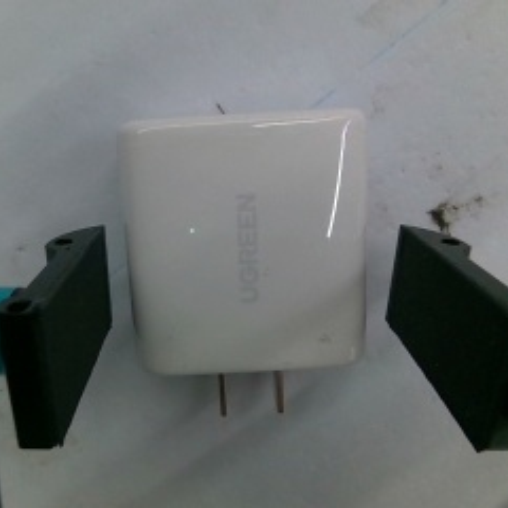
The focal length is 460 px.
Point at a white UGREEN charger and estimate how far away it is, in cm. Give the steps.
Location: (244, 183)
Opposite edges: (241, 114), (253, 372)
Size in the image = sqrt((253 - 241)^2 + (372 - 114)^2) = 258 px
Actual size ≈ 5.0 cm
Distance = focal length * actual size / size in the image = 460 * 5.0 / 258 = 8.9 cm
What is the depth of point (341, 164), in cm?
8.4
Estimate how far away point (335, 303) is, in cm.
9.0
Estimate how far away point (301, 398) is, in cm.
12.0
